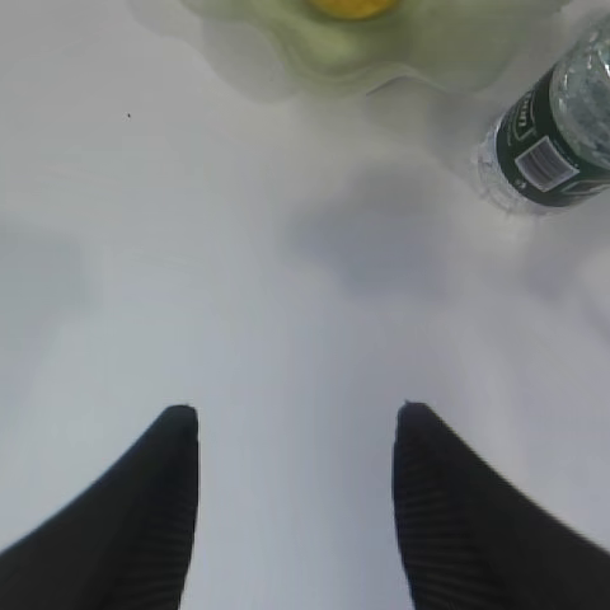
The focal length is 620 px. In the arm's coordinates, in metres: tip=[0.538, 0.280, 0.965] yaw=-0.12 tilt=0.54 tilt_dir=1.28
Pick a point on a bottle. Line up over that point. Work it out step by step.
Bottle: at (608, 113)
Where the gripper would land: (249, 408)
Error right in the picture: about 0.127 m
Error up in the picture: about 0.114 m
Picture right, in the arm's axes = (cos(yaw), sin(yaw)) = (cos(-0.12), sin(-0.12)) = (0.993, -0.120)
Picture up, in the arm's axes = (-sin(yaw), cos(yaw)) = (0.120, 0.993)
Move = error right * picture right + error up * picture up = 0.127 * (0.993, -0.120) + 0.114 * (0.120, 0.993) = (0.140, 0.098) m
Target = tip + move = (0.538, 0.280) + (0.140, 0.098) = (0.678, 0.378) m
Length of the move = sqrt(0.140^2 + 0.098^2) = 0.171 m
Already lined up (within 0.02 m)? 0.171 >= 0.02, so no
